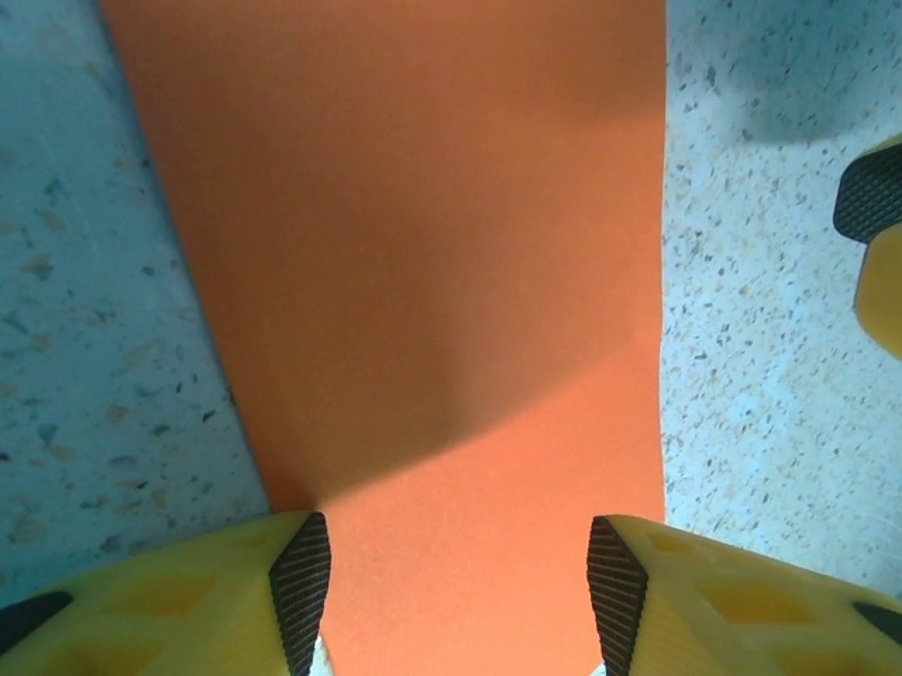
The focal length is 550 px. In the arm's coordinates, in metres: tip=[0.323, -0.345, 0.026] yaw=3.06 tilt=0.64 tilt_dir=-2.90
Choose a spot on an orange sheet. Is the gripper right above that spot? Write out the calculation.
Orange sheet: pixel (412, 189)
Spot straight below the gripper: (415, 500)
Offset right in the image ~ 0.000 m
Offset up in the image ~ 0.057 m
Image right, in the arm's axes = (cos(yaw), sin(yaw)) = (cos(3.06), sin(3.06)) = (-0.997, 0.082)
Image up, in the arm's axes = (-sin(yaw), cos(yaw)) = (-0.082, -0.997)
Move = offset right * image right + offset up * image up = 0.000 * (-0.997, 0.082) + 0.057 * (-0.082, -0.997) = (-0.005, -0.057) m
Target = tip + move = (0.323, -0.345) + (-0.005, -0.057) = (0.318, -0.402) m
Distance to move = sqrt((-0.005)**2 + (-0.057)**2) = 0.057 m
Lined up (within 0.02 m)? 0.057 >= 0.02, so no
